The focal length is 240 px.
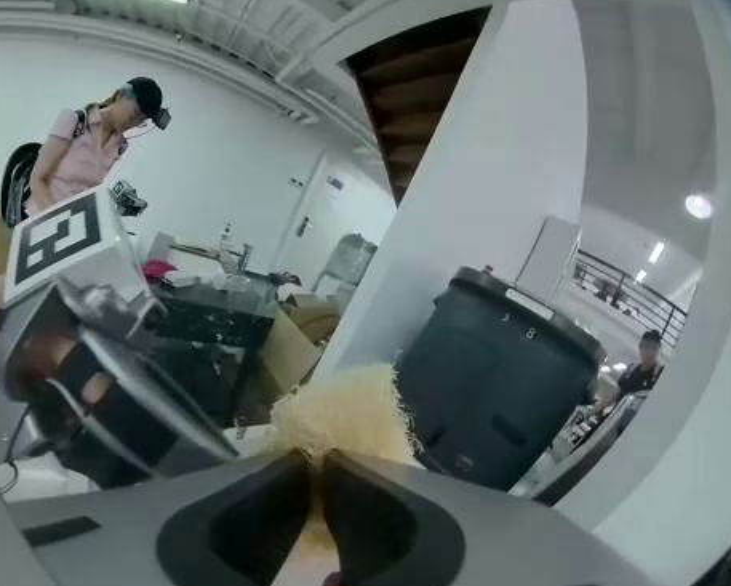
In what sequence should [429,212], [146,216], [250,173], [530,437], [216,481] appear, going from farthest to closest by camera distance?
[250,173], [146,216], [429,212], [530,437], [216,481]

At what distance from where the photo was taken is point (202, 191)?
251.1cm

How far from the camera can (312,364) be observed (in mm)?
972

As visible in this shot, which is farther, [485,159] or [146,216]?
[146,216]

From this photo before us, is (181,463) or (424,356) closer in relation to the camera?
(181,463)

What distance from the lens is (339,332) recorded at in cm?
91.9

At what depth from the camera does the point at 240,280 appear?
950 millimetres

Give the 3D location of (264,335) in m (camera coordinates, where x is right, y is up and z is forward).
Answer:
(-0.391, -0.161, 0.875)

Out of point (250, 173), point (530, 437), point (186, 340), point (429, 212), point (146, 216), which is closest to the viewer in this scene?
point (530, 437)

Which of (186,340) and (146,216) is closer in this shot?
(186,340)

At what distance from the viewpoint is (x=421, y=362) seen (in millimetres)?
762

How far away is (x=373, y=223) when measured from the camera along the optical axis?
13.815ft

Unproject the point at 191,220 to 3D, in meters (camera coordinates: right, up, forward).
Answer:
(-2.127, 0.997, 2.537)

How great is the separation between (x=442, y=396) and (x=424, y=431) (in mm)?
126

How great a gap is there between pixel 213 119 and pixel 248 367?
3077mm

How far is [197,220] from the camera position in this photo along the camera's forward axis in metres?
2.591

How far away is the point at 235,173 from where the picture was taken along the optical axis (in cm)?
269.9

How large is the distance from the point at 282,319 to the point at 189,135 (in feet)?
9.074

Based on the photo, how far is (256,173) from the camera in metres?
2.866

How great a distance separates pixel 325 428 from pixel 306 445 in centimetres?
1.2

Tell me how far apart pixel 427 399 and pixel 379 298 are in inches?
14.93

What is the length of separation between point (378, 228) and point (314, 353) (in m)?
3.611

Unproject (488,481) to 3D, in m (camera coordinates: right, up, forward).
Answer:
(0.378, -0.512, 0.547)
